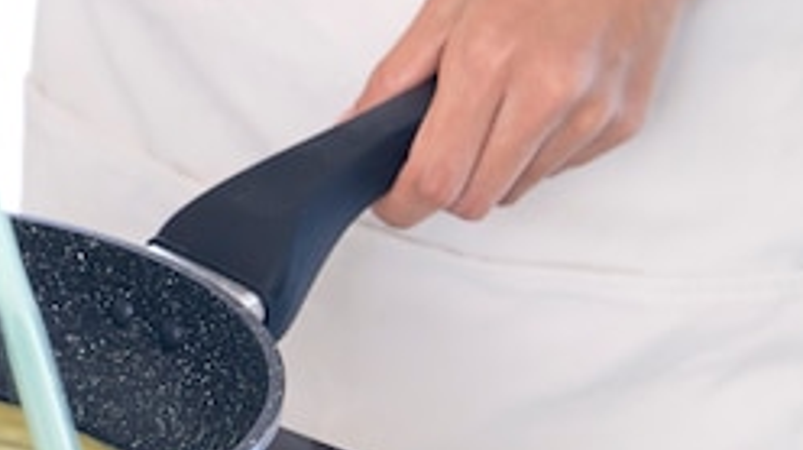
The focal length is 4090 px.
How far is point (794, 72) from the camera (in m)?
1.67
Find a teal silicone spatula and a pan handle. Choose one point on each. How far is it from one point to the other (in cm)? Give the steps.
Teal silicone spatula: at (8, 276), depth ~ 138.6 cm
Pan handle: at (296, 205), depth ~ 148.2 cm
Offset in the image plane ~ 10.6 cm
Depth offset = 148.2 - 138.6 = 9.6 cm
Distance = sqrt(offset in the image plane**2 + depth offset**2) = sqrt(10.6**2 + 9.6**2) = 14.3 cm
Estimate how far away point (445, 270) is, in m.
1.74
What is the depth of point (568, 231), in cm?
171.2
